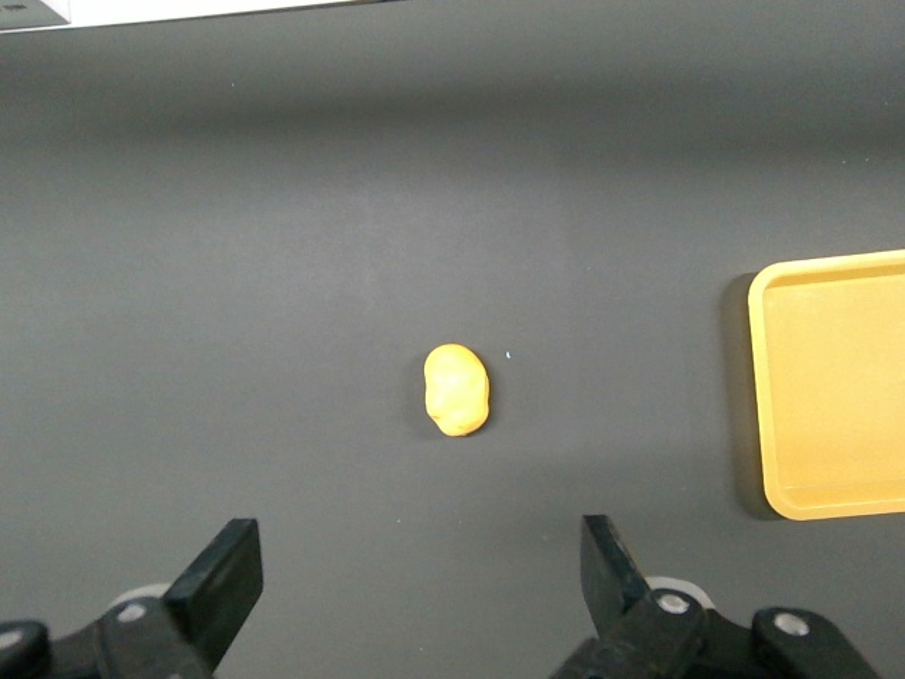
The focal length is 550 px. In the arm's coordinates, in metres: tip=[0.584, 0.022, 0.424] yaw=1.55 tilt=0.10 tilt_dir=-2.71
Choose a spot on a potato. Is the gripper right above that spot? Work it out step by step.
Potato: at (456, 389)
Spot straight below the gripper: (465, 409)
Gap right in the picture ≈ -0.008 m
Gap up in the picture ≈ 0.020 m
Picture right, in the arm's axes = (cos(yaw), sin(yaw)) = (cos(1.55), sin(1.55)) = (0.021, 1.000)
Picture up, in the arm's axes = (-sin(yaw), cos(yaw)) = (-1.000, 0.021)
Move = gap right · picture right + gap up · picture up = -0.008 · (0.021, 1.000) + 0.020 · (-1.000, 0.021) = (-0.020, -0.008) m
New position = tip + move = (0.584, 0.022) + (-0.020, -0.008) = (0.564, 0.014) m
Distance to move = √((-0.020)² + (-0.008)²) = 0.022 m
Lined up (within 0.02 m)? 0.022 ≥ 0.02, so no
